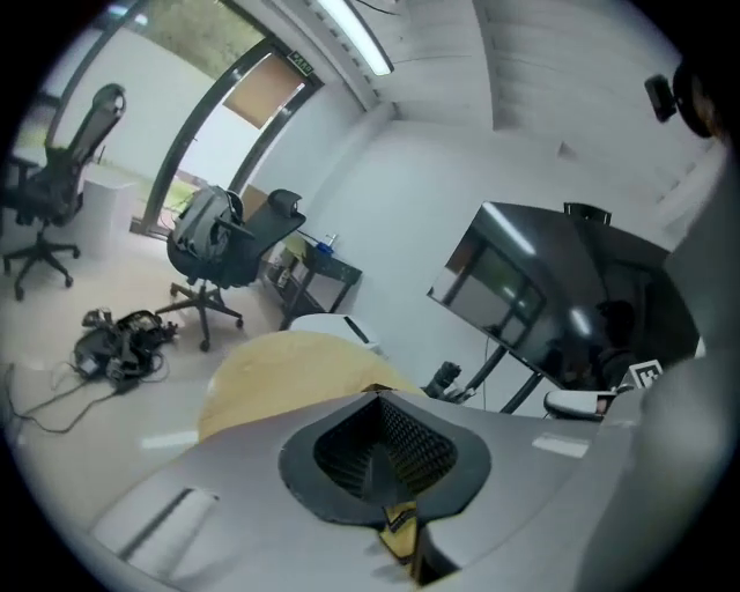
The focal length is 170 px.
The spot at pixel 246,193 or the table at 276,371, farther from camera? -> The spot at pixel 246,193
How far away from the viewer does the spot at pixel 526,239 sit? -> 23.6 in
Quick one: how much further out is the spot at pixel 430,234 than the spot at pixel 459,293? -> 14.3 in
How far back from the lens is the spot at pixel 515,276? -> 24.0 in
